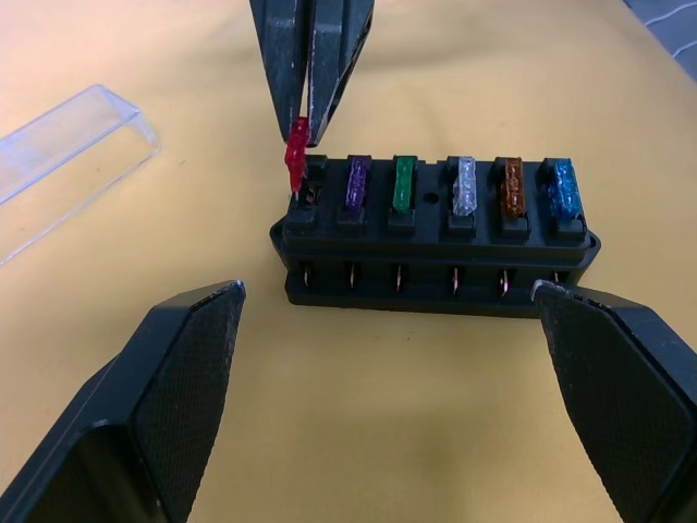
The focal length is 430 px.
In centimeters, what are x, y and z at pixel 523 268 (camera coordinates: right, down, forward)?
(5.2, 0.2, 12.6)

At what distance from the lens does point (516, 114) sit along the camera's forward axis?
0.619 feet

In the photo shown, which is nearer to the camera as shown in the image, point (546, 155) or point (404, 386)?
point (404, 386)

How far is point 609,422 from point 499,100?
0.528 feet

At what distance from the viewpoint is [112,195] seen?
7.20 inches

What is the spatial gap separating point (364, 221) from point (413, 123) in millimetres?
86

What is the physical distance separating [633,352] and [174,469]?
0.242 feet

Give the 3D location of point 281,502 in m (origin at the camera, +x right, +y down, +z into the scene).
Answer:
(-0.017, 0.063, 0.109)

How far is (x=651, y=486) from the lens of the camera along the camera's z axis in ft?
0.203

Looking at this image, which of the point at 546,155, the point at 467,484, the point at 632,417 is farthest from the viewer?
the point at 546,155

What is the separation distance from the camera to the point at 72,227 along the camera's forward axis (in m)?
0.176

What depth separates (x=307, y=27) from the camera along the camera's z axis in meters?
0.116

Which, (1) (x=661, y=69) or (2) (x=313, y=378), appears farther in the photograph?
(1) (x=661, y=69)

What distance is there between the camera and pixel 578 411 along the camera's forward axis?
0.082 meters

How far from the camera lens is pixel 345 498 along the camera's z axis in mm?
111

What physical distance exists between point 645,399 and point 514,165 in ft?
0.277

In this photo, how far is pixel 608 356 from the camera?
0.073 meters

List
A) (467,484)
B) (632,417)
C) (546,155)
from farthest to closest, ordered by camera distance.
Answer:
(546,155) → (467,484) → (632,417)

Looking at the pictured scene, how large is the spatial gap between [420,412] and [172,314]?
0.257ft

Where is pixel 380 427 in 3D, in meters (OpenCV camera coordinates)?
(0.009, 0.047, 0.120)

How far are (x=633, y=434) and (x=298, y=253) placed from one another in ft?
0.306

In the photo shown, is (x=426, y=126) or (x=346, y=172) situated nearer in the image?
(x=346, y=172)

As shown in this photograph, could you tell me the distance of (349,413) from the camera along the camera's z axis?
4.86 inches
